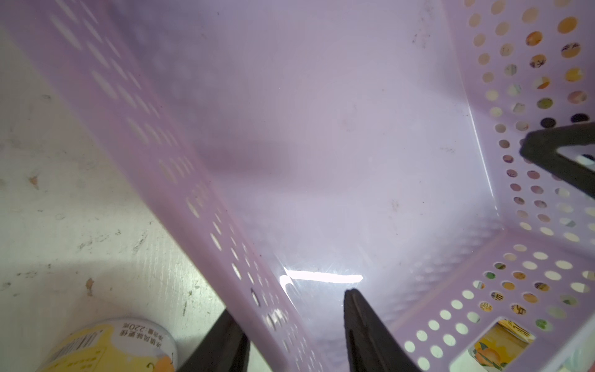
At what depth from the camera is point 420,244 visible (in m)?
0.20

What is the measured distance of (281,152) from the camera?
0.470 feet

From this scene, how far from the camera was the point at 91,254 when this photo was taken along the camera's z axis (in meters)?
0.12

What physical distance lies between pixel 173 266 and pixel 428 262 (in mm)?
224

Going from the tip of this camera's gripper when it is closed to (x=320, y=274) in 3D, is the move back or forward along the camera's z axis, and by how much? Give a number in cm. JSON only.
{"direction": "forward", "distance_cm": 7.6}

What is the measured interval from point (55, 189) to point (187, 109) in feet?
0.26

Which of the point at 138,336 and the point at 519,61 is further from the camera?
the point at 519,61

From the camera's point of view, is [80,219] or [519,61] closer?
[80,219]

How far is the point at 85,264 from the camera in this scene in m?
0.12

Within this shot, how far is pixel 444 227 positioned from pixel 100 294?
0.28 m

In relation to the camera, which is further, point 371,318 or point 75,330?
point 75,330

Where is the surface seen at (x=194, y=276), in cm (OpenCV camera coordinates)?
(-7.3, 6.2, 14.6)

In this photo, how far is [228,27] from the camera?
0.12m

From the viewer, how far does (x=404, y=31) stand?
15.2 cm

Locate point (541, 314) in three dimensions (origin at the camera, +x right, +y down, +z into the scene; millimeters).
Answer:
(214, 109, 183)

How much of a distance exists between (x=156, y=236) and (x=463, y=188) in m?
0.26

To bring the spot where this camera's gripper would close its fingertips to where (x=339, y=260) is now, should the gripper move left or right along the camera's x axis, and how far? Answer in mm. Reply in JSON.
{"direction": "right", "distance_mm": 34}

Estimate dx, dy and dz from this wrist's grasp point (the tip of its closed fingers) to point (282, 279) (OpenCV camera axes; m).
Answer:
(-0.013, 0.021, 0.068)

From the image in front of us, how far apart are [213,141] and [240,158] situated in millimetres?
19

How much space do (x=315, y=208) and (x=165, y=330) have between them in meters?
0.13

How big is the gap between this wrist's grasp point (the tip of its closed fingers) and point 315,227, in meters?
0.07

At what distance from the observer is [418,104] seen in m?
0.17

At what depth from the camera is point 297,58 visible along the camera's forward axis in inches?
5.29

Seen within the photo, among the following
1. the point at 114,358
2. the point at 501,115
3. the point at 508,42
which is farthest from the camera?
the point at 501,115

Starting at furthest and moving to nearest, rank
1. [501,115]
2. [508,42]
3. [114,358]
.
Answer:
[501,115] → [508,42] → [114,358]

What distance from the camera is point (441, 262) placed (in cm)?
21.1

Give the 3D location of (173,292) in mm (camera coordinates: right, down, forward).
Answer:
(-86, 70, 142)
